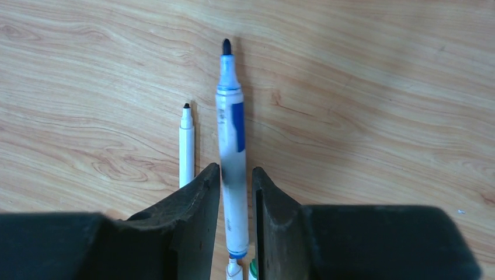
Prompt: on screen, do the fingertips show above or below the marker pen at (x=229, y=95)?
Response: below

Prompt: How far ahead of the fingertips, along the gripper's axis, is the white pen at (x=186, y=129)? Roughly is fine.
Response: roughly 17 mm

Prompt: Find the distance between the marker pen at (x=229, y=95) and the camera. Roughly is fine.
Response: roughly 128 mm

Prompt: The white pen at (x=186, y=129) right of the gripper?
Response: no

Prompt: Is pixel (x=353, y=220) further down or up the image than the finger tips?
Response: down

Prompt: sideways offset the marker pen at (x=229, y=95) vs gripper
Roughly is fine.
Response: left: 2 mm

